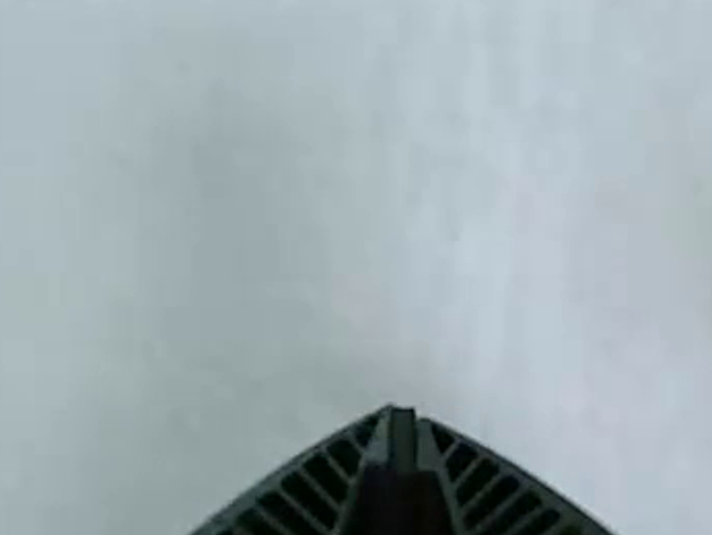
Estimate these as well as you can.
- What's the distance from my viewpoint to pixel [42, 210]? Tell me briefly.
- In camera coordinates, pixel [42, 210] has a depth of 8.2in.
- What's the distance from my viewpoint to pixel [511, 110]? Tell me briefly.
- In camera coordinates, pixel [511, 110] has a depth of 6.4in.
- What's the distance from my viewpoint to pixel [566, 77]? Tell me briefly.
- In camera coordinates, pixel [566, 77] has a depth of 6.3in.
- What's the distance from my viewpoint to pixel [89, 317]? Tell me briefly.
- In camera coordinates, pixel [89, 317] has a depth of 7.7in.
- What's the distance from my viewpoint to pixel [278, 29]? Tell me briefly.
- In camera coordinates, pixel [278, 29] has a depth of 7.5in.
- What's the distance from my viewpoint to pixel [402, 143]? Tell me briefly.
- In camera coordinates, pixel [402, 143] has a depth of 6.8in.
